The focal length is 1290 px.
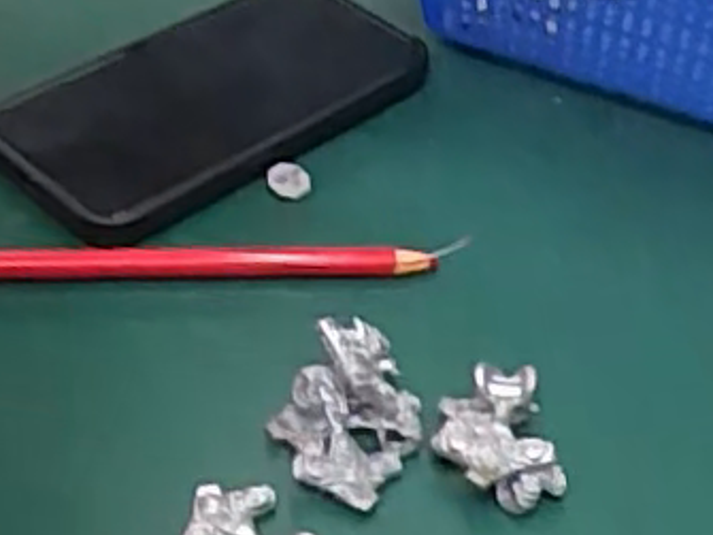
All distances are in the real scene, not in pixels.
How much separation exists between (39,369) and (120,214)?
0.06 m

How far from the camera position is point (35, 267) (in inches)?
15.55

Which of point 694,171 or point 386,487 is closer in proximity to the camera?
point 386,487

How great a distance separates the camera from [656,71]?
463 millimetres

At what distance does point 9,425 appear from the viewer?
1.201 ft

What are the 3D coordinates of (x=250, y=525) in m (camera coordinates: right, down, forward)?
(-0.028, 0.067, 0.338)

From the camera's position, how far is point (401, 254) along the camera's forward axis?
41.3cm

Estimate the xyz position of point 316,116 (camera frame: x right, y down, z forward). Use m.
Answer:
(-0.014, -0.053, 0.448)

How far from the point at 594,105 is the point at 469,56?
54 mm

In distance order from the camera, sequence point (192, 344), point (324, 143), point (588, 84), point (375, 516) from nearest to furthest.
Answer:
point (375, 516) < point (192, 344) < point (324, 143) < point (588, 84)

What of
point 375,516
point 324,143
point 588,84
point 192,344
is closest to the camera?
point 375,516

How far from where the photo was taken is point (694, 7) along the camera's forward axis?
43.0 centimetres

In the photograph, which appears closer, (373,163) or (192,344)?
(192,344)

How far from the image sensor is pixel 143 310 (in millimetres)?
398

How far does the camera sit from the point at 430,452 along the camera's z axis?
36.1 centimetres

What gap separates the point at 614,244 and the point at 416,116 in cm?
9.2

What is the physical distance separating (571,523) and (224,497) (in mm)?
97

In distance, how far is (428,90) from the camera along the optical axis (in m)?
0.49

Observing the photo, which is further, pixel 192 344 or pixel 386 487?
pixel 192 344

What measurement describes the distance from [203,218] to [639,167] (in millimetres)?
157

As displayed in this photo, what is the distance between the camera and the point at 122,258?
0.40m

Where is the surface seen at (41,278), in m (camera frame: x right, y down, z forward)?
(-0.096, 0.003, 0.397)

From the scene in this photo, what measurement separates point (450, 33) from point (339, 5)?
4.4 centimetres
